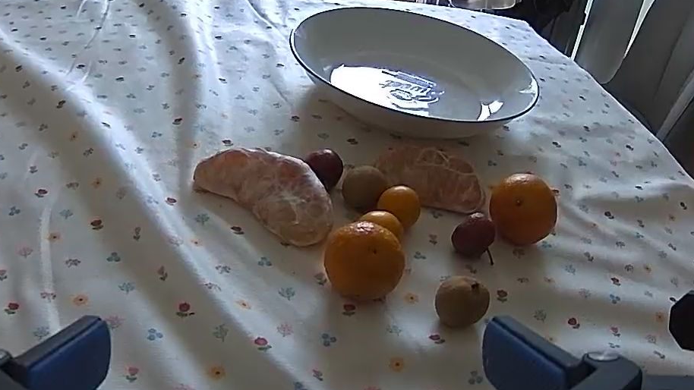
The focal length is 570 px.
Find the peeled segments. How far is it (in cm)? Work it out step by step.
Location: (269, 193)
Edges: (252, 215), (288, 156)
Size in the image = √((288 - 252)² + (215 - 156)²) = 69 px
Real size ≈ 4.3 cm
Distance = focal length × real size / size in the image = 570 × 4.3 / 69 = 35.5 cm
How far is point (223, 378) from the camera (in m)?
0.241
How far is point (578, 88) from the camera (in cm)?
53.8
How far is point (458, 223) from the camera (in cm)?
31.7
